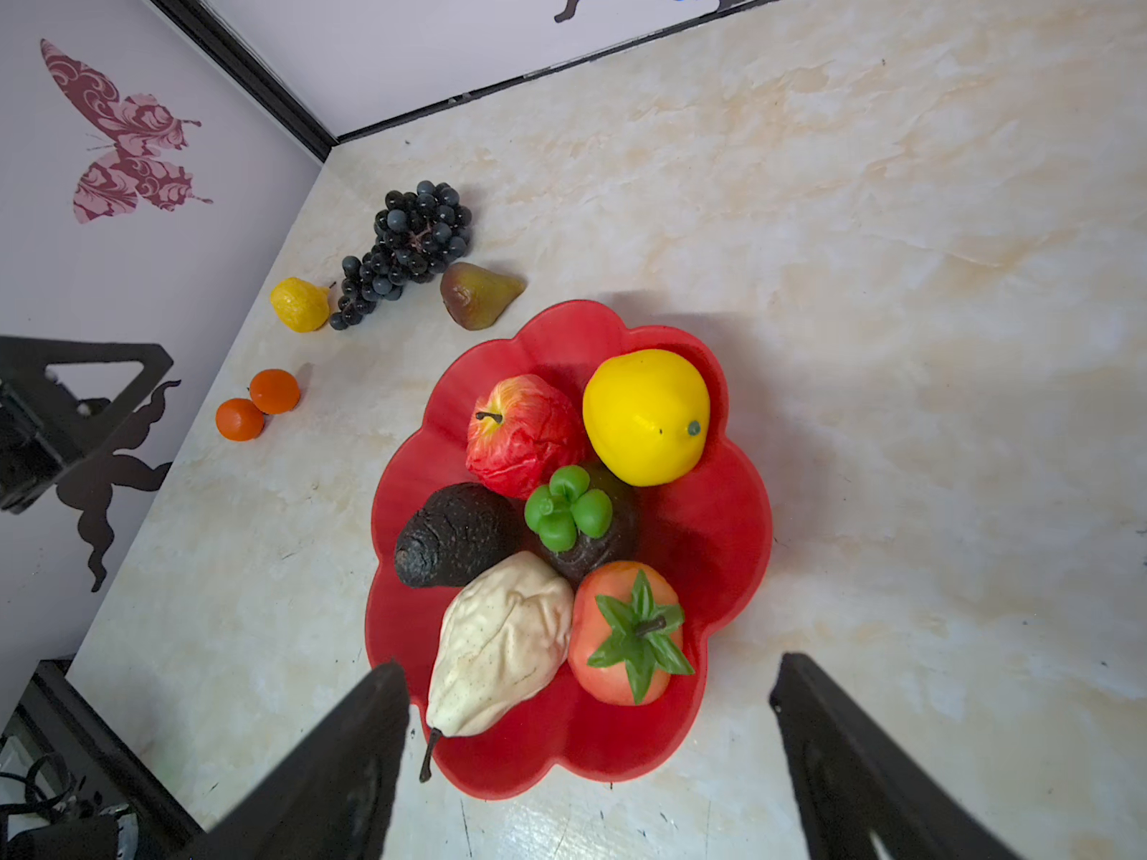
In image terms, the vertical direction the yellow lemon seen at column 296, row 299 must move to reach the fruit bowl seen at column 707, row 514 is down.
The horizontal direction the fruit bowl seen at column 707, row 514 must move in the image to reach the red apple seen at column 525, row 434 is left.
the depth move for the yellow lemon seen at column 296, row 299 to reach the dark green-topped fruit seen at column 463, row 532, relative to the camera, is closer
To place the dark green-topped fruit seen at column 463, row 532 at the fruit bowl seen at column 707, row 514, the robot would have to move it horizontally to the right in the image.
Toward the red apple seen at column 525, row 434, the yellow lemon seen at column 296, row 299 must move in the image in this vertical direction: down.
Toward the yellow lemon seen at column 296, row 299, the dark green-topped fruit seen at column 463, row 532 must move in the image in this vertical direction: up.
